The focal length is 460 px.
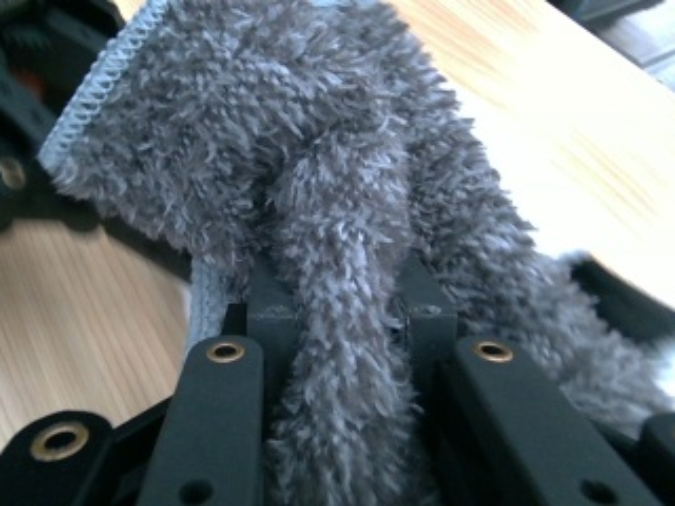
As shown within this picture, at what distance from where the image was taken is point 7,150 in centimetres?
10.0

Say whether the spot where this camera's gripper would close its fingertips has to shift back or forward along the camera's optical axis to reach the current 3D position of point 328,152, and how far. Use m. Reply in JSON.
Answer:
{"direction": "back", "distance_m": 0.024}

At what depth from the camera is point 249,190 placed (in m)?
0.093

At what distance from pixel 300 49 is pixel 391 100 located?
0.072 feet

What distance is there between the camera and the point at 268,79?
0.088m

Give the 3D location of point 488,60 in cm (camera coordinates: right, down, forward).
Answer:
(11.0, -14.2, 34.7)

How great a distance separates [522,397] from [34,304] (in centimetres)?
21.6

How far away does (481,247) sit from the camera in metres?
0.103

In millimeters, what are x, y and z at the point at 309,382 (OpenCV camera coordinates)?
(-5, 21, 74)

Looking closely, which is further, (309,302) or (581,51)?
(581,51)

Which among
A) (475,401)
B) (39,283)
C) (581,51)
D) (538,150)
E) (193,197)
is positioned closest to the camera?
(475,401)

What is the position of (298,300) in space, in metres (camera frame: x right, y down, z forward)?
(-0.007, 0.008, 0.081)

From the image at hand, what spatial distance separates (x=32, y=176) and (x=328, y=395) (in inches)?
3.25

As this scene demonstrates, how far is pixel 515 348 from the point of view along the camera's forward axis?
0.076 meters

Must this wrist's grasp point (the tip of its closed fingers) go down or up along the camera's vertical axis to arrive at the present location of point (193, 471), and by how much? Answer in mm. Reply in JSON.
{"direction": "down", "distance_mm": 17}

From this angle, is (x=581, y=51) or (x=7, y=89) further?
(x=581, y=51)

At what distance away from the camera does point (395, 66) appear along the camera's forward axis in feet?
0.331

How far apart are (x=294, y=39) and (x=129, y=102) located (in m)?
0.035

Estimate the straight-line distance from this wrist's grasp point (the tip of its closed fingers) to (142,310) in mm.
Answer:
133

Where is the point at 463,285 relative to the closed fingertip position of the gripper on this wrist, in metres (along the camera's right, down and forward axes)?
(0.029, 0.001, -0.010)

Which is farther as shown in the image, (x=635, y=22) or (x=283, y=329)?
(x=635, y=22)

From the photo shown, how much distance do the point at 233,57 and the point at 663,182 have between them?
31.0cm

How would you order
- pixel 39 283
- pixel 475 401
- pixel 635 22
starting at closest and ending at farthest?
pixel 475 401 < pixel 39 283 < pixel 635 22

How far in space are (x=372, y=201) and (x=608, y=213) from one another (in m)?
0.251

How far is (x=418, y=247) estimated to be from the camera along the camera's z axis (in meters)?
0.108

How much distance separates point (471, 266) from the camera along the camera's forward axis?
10.3 cm

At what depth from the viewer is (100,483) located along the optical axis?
0.166 feet
